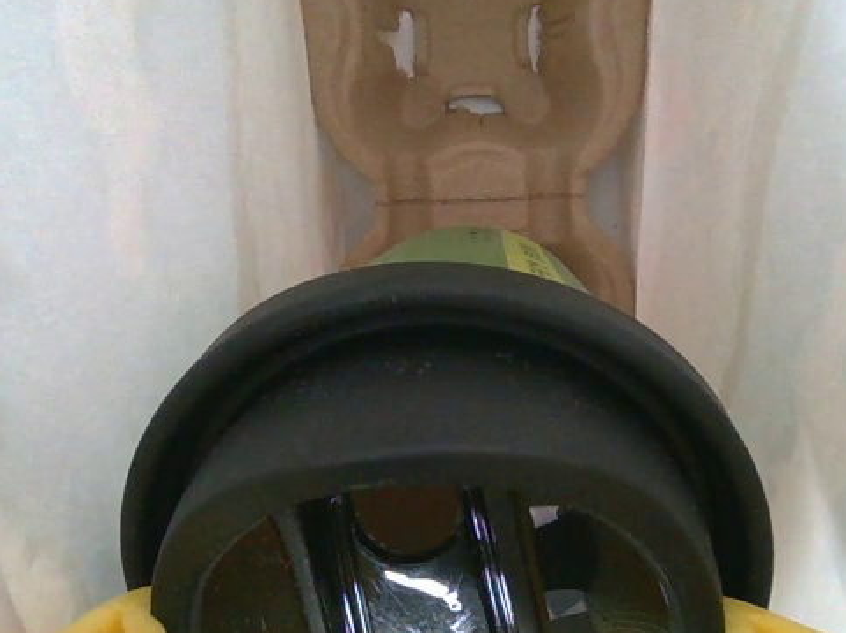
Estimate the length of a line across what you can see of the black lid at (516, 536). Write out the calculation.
True size ≈ 8.6 cm
Opposite edges: (123, 536), (769, 536)
Apparent size = 769 − 123 = 646 px
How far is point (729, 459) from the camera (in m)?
0.085
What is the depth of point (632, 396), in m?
0.082
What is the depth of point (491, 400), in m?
0.072
